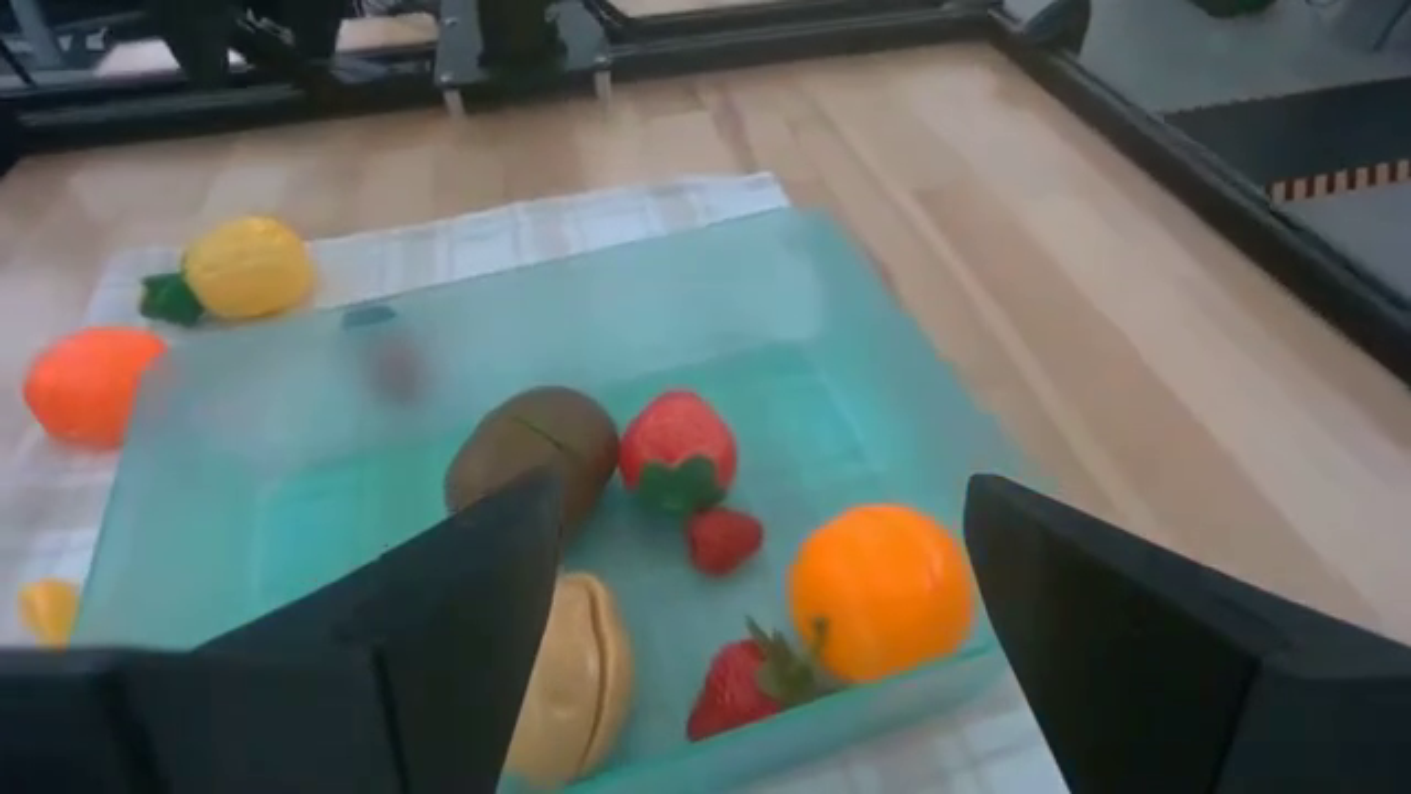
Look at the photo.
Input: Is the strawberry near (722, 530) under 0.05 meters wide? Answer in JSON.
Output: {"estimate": true}
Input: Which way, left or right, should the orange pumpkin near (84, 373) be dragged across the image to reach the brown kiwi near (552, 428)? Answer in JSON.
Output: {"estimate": "right"}
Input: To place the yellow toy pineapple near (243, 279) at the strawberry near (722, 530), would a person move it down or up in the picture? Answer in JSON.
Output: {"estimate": "down"}
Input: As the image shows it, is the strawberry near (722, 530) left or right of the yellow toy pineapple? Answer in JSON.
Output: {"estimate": "right"}
